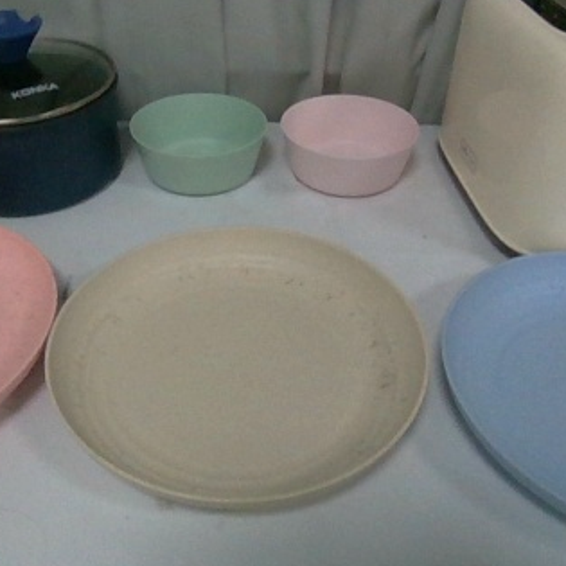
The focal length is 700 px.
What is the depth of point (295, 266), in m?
0.506
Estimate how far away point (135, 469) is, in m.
0.363
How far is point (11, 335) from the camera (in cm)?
45.3
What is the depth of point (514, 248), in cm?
51.0
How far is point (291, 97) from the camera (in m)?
0.673
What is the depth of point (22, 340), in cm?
44.5
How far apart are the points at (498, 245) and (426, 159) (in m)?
0.143
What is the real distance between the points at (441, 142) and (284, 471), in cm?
37.4
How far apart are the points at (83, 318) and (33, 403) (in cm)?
6.4
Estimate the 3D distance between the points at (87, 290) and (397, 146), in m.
0.336
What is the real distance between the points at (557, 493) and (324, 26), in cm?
42.2
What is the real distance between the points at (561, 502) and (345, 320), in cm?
16.9
